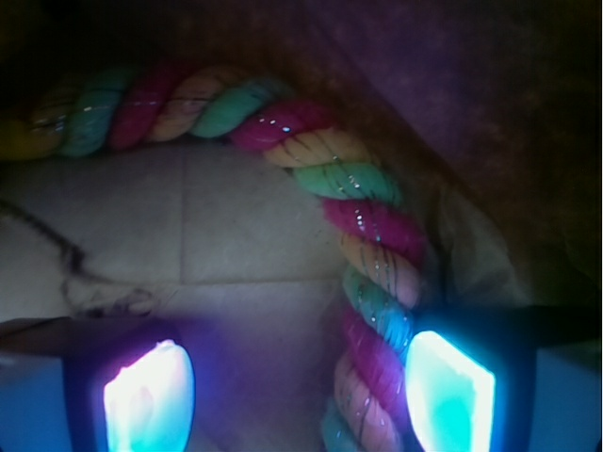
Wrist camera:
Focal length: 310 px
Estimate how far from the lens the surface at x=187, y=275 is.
77 millimeters.
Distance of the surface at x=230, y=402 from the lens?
70 millimeters.
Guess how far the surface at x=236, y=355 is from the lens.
73 millimeters.
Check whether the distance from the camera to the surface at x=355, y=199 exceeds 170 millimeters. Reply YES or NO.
NO.
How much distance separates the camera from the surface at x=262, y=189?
81 millimeters.
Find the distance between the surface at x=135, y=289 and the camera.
75 millimeters.
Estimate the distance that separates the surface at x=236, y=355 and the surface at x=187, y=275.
23 millimeters.
